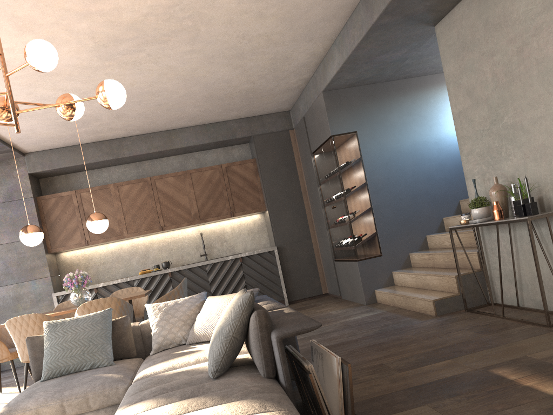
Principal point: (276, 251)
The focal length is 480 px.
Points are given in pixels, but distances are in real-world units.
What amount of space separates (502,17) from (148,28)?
9.56 ft

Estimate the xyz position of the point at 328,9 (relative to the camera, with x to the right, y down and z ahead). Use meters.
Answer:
(0.49, -2.27, 4.49)

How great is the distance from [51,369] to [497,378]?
2.97 meters

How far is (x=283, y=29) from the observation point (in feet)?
15.5

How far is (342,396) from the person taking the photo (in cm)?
247

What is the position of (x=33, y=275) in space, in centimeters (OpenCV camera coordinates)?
(-357, 35, 701)

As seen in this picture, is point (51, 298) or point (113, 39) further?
point (51, 298)

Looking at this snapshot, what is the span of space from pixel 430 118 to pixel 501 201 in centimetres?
265

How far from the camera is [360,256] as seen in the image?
6.06 meters

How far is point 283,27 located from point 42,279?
16.3 ft

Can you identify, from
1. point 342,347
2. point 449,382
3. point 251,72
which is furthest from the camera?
point 251,72

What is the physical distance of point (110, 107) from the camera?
311cm

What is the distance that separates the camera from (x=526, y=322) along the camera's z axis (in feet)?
12.2

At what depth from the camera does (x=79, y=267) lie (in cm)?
758

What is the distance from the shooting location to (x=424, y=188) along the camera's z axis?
245 inches

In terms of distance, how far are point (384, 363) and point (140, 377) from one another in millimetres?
1698

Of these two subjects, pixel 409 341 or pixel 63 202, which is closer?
pixel 409 341

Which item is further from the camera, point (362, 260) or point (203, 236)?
point (203, 236)

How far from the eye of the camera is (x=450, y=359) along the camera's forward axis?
10.6 ft

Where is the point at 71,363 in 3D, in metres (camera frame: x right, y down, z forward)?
(-1.49, 0.81, 3.46)

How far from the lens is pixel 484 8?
12.9ft

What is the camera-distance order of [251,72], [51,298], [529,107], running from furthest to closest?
[51,298], [251,72], [529,107]

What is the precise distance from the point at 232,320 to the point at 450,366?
1.51 meters
